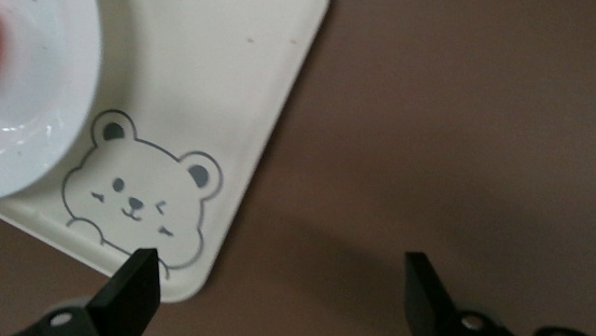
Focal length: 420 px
**Question:** Check the distance from my fingertips to the white plate at column 31, row 86. (in cm) A rough figure will do. Answer in a sentence.
**Answer:** The white plate at column 31, row 86 sits 25 cm from the gripper's fingertips.

